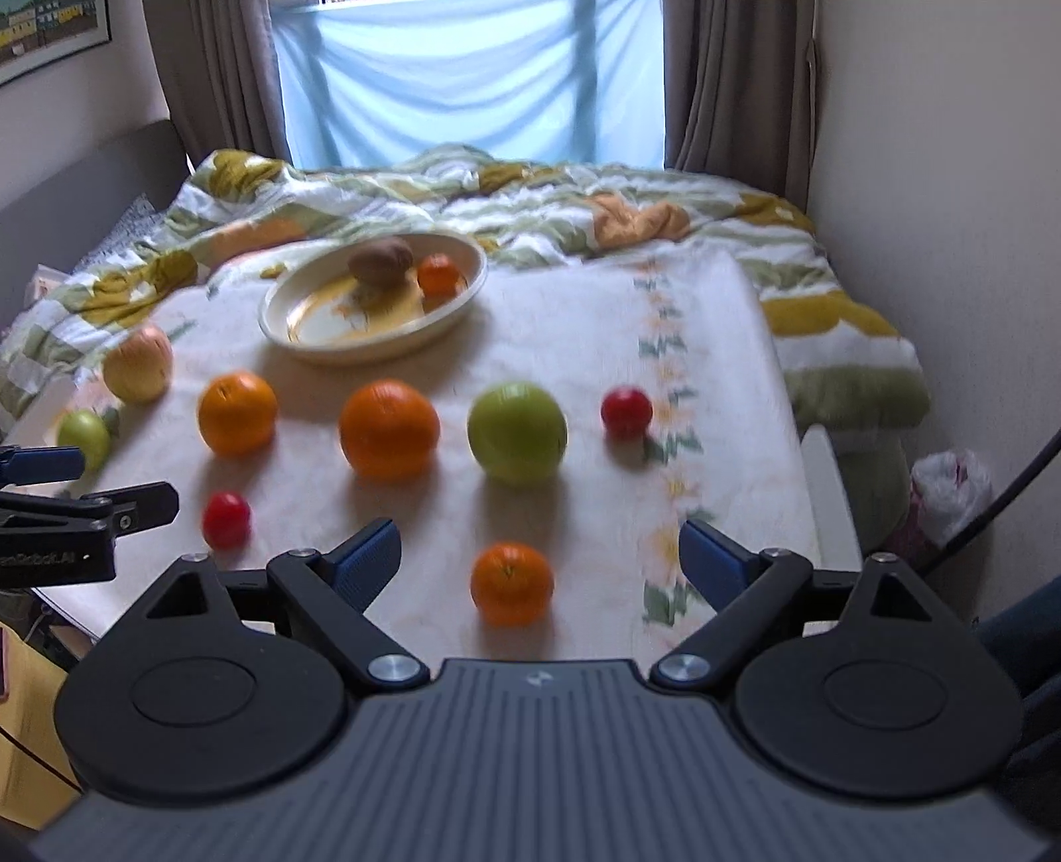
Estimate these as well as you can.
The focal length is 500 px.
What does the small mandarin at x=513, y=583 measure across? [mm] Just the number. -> 35
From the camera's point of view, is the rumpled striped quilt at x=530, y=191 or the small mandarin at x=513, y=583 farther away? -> rumpled striped quilt
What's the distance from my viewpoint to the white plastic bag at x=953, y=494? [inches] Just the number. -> 19.9
